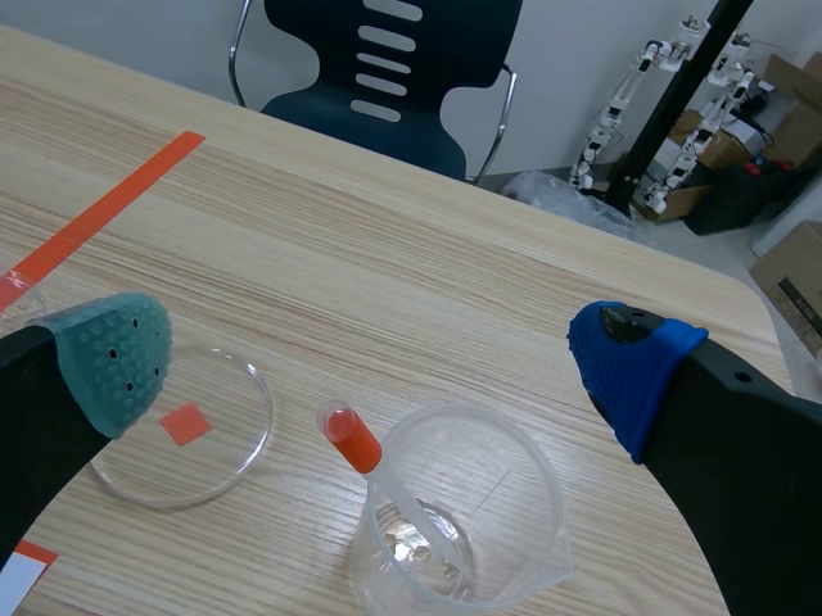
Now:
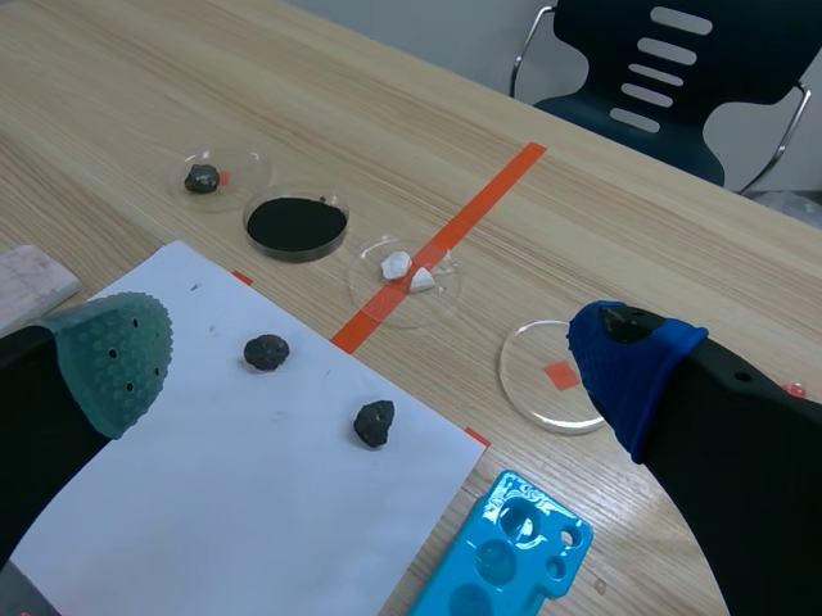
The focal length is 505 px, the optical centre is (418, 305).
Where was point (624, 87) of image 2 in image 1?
[359, 78]
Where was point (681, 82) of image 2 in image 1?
[408, 70]
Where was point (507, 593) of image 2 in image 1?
out of view
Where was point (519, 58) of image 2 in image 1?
[233, 48]
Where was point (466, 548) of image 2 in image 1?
out of view
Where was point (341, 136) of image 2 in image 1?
out of view
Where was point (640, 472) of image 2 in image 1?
[286, 534]
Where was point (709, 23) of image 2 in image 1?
[419, 10]
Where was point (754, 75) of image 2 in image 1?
[469, 59]
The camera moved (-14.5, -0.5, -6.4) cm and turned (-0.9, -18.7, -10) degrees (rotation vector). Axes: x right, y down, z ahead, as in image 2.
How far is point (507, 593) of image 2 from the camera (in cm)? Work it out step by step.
In image 1: out of view, so can't triangulate
Depth by eye ≈ 21.3 cm
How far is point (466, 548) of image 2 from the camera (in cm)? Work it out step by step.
In image 1: out of view, so can't triangulate
Depth by eye ≈ 22.2 cm
